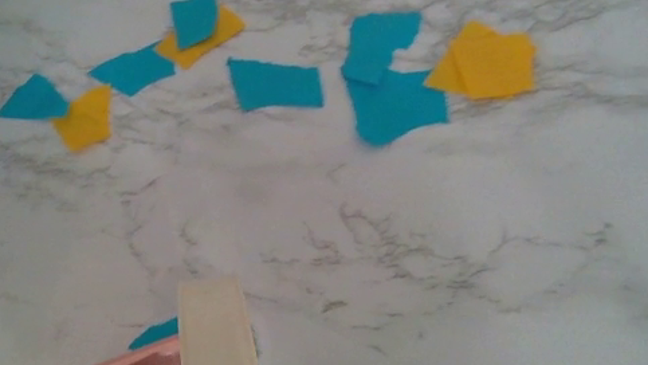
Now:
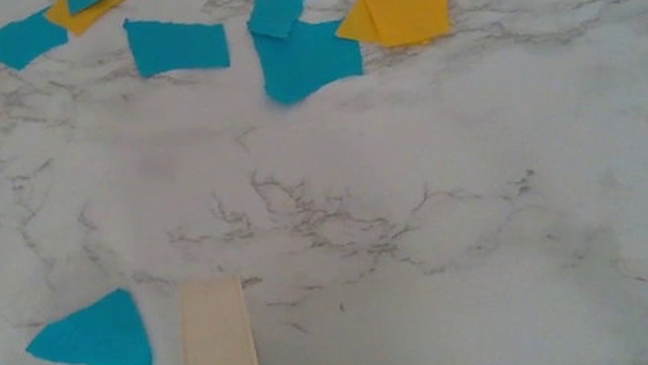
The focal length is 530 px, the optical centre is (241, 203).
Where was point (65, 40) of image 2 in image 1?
[172, 73]
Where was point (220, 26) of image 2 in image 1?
[315, 69]
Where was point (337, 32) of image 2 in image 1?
[425, 82]
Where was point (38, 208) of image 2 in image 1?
[143, 222]
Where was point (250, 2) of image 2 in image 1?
[343, 48]
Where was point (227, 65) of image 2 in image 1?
[321, 105]
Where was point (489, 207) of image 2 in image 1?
[565, 255]
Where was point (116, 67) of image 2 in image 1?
[218, 100]
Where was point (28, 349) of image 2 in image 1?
[131, 347]
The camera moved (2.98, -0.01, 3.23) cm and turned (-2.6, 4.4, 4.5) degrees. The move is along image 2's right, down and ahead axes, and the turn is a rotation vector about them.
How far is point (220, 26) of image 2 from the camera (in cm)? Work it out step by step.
In image 1: (315, 69)
Lens distortion: small
Without the rotation = (315, 69) rotated by (2.6, -4.4, -4.5) degrees = (263, 40)
Parallax in x = 263 - 220 = 43 px
Pixels from centre = 263 - 241 = 22 px
Depth = (focal length * move right - pixels from centre * move ahead) / parallax = (530 * 2.98 - 22 * 3.23) / 43 = (1579.4 - 71.06) / 43 = 1508.34 / 43 = 35.1 cm
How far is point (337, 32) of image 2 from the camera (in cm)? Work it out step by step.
In image 1: (425, 82)
Lens distortion: small
Without the rotation = (425, 82) rotated by (2.6, -4.4, -4.5) degrees = (372, 47)
Parallax in x = 372 - 337 = 35 px
Pixels from centre = 372 - 241 = 131 px
Depth = (focal length * move right - pixels from centre * move ahead) / parallax = (530 * 2.98 - 131 * 3.23) / 35 = (1579.4 - 423.13) / 35 = 1156.27 / 35 = 33.0 cm
